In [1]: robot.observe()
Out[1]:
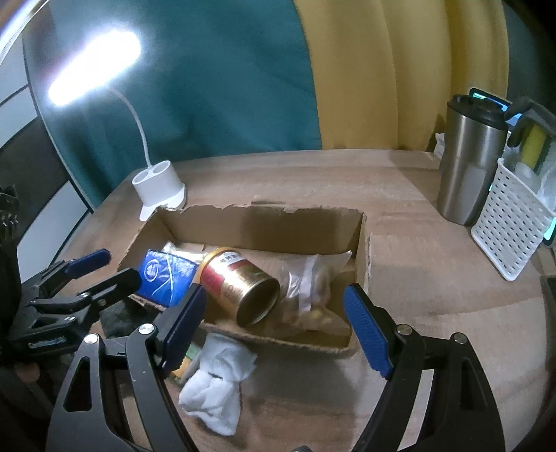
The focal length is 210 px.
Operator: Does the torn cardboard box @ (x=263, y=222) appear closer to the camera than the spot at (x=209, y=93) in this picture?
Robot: Yes.
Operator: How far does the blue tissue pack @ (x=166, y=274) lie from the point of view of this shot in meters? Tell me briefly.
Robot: Around 0.198m.
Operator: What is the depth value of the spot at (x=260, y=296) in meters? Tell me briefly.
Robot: Its depth is about 0.174m.
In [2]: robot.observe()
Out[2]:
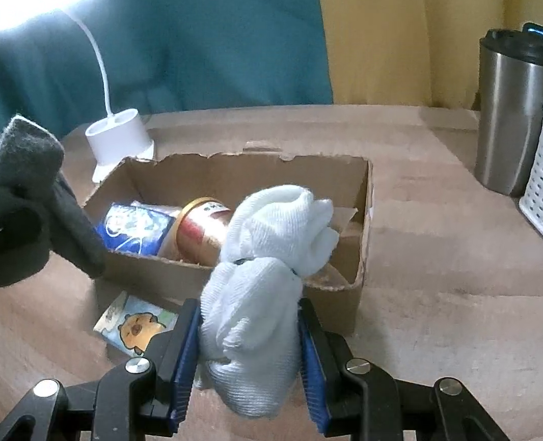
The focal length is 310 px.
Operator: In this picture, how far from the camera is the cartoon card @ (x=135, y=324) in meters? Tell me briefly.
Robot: It's 0.210m away.
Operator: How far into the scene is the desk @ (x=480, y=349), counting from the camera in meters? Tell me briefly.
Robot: Depth: 0.174m.
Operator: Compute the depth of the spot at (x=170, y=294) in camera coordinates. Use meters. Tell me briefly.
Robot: Somewhere near 0.244m.
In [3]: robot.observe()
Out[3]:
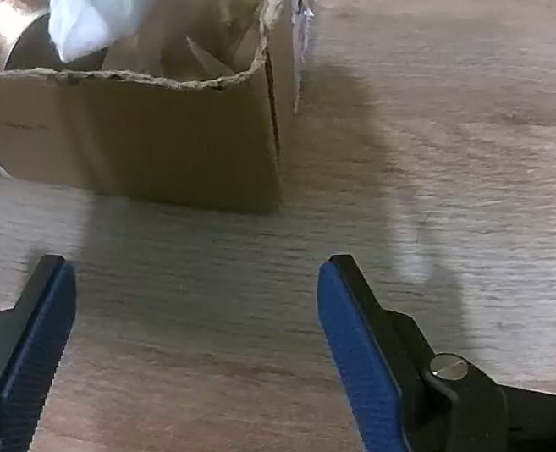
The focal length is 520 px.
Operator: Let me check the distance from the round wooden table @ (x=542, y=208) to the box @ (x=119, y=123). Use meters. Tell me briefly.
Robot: 0.141m or so.
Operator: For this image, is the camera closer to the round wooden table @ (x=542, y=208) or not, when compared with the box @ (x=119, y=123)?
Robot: No.
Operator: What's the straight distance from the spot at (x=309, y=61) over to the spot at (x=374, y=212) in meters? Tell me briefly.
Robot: Straight line: 0.077m.
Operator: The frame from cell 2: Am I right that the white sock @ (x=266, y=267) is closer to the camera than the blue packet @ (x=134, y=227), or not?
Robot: Yes.
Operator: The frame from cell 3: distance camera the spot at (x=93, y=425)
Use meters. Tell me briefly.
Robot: The camera is 0.146m from the spot at (x=93, y=425).
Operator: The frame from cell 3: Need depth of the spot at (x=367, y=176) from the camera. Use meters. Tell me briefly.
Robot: Its depth is about 0.180m.
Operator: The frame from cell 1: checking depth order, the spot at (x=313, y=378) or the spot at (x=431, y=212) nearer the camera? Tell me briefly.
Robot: The spot at (x=313, y=378) is the nearer one.
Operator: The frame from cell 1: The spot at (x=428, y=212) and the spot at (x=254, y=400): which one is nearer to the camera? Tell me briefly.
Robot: Pretty sure it's the spot at (x=254, y=400).
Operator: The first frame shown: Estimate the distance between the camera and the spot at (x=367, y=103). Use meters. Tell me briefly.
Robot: 0.318m or so.
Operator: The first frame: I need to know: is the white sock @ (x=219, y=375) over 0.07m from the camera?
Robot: Yes.
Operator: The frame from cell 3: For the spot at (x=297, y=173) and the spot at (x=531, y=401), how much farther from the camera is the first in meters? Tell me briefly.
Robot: Roughly 0.102m.
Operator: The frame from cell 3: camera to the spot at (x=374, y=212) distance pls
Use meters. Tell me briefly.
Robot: Somewhere near 0.173m.
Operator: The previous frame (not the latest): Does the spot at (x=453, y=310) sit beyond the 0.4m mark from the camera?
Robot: No.
